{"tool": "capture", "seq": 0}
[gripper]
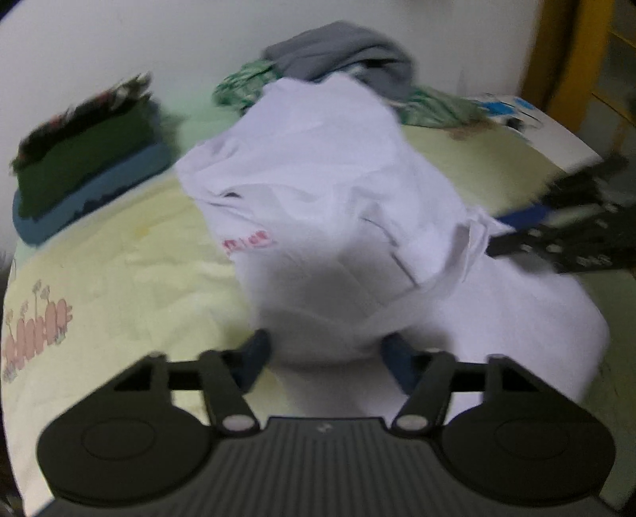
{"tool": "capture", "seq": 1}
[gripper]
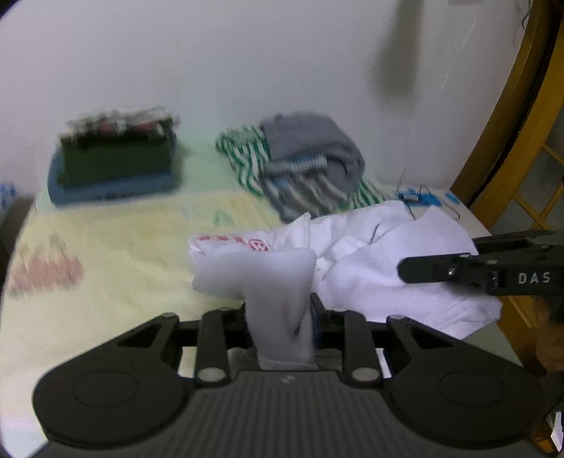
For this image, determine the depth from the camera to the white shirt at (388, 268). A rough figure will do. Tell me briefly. About 18 cm from the camera.
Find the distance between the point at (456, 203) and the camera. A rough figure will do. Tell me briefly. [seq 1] Around 113 cm.
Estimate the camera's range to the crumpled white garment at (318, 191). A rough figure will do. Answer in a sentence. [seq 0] Its depth is about 24 cm.
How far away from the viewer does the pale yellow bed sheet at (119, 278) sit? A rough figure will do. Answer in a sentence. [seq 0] I'd estimate 21 cm.
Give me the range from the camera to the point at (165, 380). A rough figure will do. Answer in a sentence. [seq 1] I'd estimate 5 cm.
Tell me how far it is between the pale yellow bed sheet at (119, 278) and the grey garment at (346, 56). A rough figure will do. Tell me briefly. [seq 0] roughly 39 cm
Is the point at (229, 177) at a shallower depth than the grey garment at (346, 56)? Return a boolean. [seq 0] true
